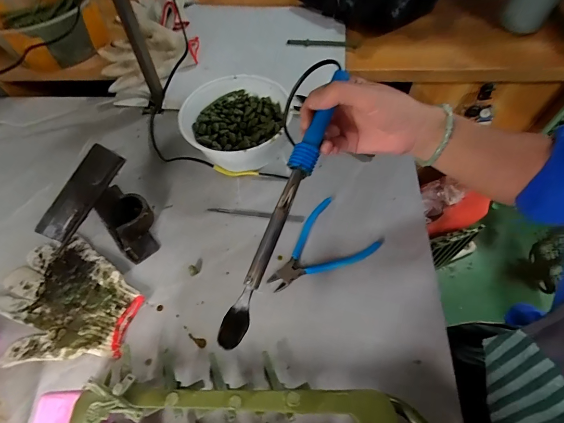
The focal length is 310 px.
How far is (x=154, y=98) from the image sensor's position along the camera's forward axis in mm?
607

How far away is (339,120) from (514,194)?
23.1 cm

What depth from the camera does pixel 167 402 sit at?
28.0 centimetres

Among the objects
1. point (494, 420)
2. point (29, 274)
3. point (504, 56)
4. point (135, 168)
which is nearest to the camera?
point (494, 420)

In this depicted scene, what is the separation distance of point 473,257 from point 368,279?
961 mm

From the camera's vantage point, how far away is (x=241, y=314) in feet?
0.936

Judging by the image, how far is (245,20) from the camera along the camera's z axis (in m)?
0.749

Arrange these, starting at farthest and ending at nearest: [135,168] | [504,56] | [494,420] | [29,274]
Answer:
[504,56]
[135,168]
[29,274]
[494,420]

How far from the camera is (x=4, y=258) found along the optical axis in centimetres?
43.9

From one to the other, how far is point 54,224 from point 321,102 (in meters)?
0.356

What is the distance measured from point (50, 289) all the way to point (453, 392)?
501mm

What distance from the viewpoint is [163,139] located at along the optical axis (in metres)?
0.539

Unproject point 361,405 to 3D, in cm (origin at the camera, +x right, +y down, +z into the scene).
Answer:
(7.2, 17.5, 28.2)

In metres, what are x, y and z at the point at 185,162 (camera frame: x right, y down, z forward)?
(-0.154, -0.079, 0.499)

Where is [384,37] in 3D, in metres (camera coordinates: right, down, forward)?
(0.215, -0.367, 0.657)

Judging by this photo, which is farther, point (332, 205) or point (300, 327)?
point (332, 205)

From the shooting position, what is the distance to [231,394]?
0.287 meters

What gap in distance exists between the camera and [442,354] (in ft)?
1.138

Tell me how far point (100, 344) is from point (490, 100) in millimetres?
780

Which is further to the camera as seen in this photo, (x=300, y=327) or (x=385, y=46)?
(x=385, y=46)

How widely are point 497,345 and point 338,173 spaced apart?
0.281 meters

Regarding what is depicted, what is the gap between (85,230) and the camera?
0.460 m

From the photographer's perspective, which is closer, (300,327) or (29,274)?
(300,327)
